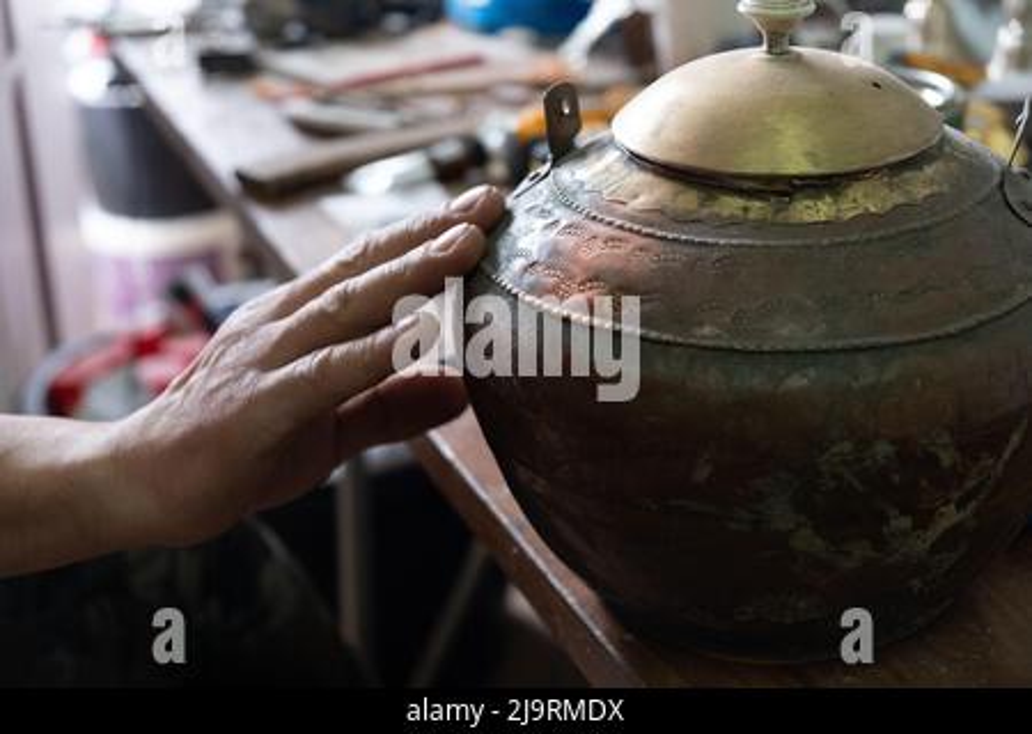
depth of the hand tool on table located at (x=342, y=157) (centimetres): 165
